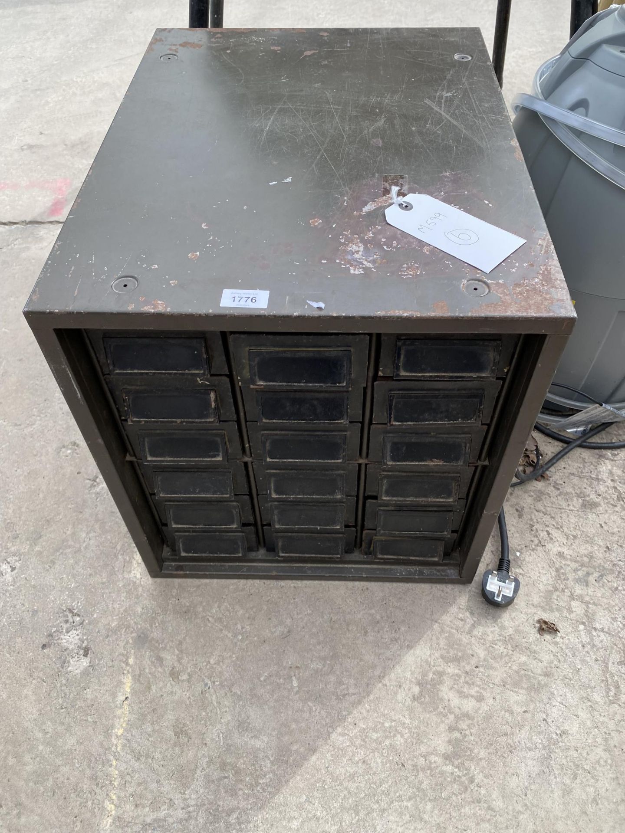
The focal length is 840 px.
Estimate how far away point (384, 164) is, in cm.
75.7
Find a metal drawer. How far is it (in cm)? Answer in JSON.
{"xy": [446, 355], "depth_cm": 69.2}
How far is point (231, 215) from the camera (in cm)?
71.0
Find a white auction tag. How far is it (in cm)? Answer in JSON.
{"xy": [452, 231], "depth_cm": 69.5}
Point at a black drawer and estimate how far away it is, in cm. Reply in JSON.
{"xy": [300, 360], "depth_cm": 70.0}
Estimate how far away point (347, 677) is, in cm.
87.9
